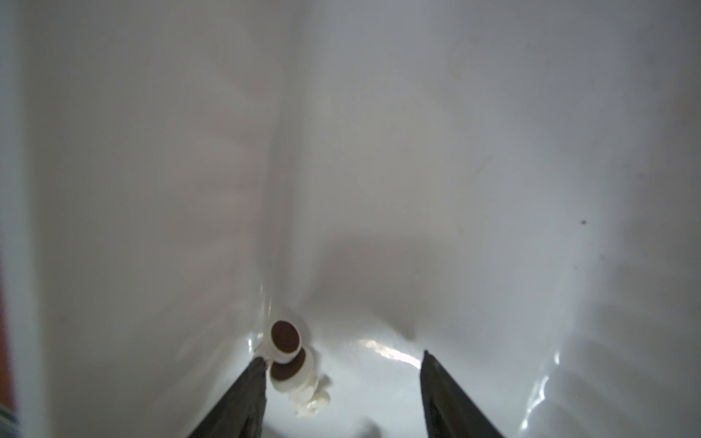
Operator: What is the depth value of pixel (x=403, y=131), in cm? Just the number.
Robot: 9.2
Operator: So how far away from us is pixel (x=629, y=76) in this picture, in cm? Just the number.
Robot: 8.5
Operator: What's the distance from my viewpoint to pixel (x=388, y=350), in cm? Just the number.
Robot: 11.2
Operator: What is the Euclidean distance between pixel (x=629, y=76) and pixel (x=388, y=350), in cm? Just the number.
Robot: 13.1
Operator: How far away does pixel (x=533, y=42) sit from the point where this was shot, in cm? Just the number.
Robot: 8.4
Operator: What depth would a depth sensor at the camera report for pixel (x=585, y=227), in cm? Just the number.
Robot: 9.5
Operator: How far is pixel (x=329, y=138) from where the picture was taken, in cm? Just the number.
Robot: 9.4
